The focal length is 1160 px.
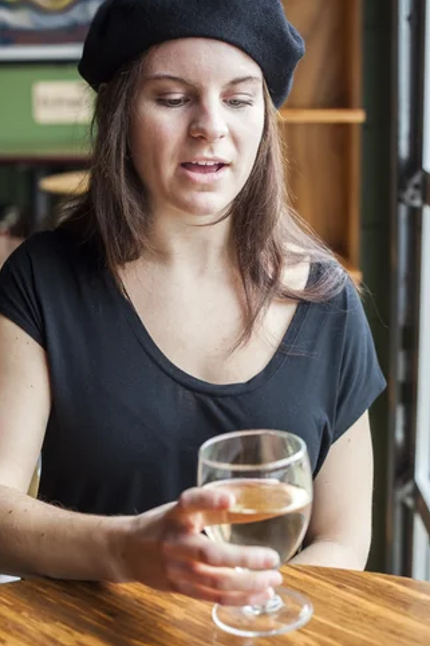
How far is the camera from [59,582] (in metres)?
1.20

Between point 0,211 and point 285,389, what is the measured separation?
19.1 ft

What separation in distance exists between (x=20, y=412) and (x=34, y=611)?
1.35ft

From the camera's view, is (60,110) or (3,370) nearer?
(3,370)

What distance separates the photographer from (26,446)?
148 cm

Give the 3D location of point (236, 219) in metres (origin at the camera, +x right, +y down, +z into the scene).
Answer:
(0.03, -0.15, 1.68)

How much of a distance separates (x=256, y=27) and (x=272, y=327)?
1.37 ft

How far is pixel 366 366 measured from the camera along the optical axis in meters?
1.68

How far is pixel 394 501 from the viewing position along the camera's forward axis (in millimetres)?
2961

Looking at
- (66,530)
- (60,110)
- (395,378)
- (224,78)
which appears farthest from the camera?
(60,110)

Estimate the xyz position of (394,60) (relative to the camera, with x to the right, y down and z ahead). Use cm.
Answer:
(43, -63, 278)

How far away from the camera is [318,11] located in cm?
288

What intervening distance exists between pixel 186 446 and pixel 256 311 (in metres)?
0.22

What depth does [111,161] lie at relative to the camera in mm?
1603

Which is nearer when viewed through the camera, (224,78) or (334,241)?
(224,78)

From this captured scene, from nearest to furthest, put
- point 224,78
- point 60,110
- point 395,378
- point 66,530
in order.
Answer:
1. point 66,530
2. point 224,78
3. point 395,378
4. point 60,110

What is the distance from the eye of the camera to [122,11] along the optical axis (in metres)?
1.50

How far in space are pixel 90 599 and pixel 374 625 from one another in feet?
0.93

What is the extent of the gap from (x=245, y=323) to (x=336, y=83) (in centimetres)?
146

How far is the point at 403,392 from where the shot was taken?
9.45 feet

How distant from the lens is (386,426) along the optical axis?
3007mm

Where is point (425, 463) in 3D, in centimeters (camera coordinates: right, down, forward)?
(53, 35, 291)

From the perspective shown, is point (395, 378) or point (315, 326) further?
point (395, 378)
